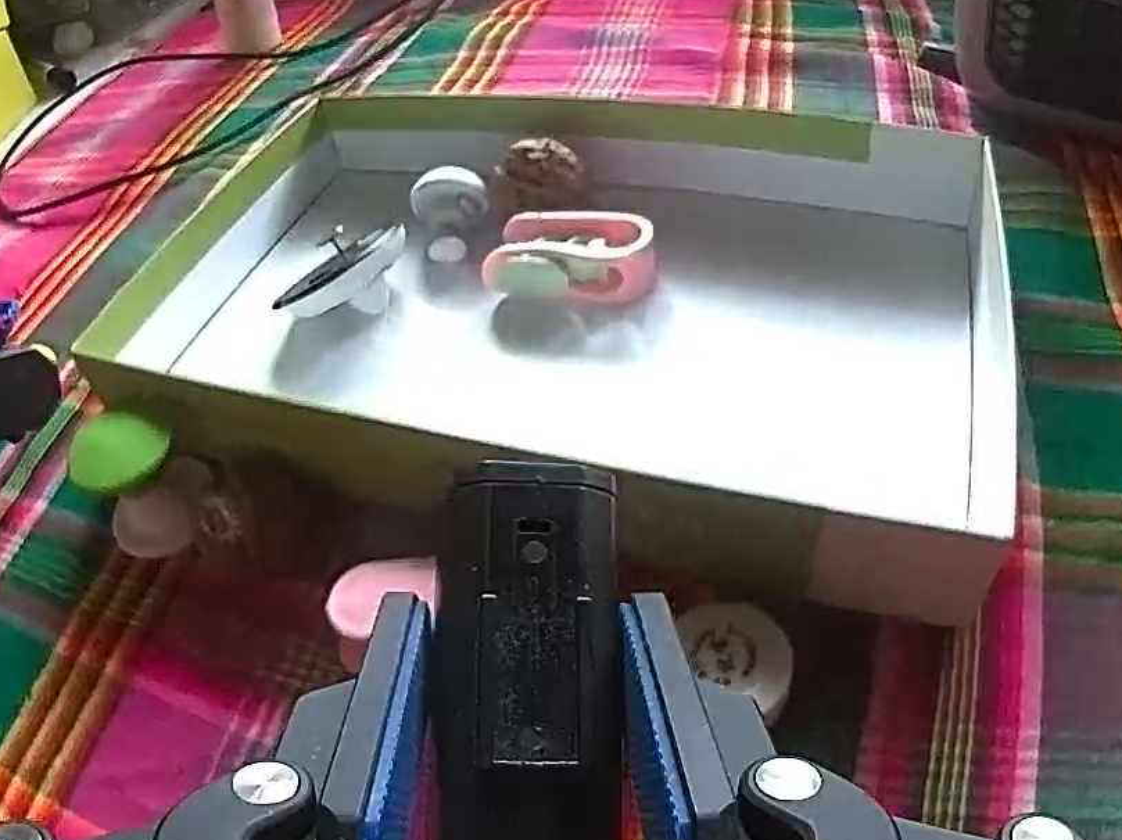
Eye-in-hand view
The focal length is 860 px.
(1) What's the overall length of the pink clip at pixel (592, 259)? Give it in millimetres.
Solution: roughly 48mm
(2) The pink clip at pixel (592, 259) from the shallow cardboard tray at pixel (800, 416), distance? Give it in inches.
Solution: roughly 2.9in
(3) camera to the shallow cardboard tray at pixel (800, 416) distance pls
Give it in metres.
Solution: roughly 0.207m
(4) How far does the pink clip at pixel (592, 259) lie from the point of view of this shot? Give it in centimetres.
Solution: roughly 23.8cm
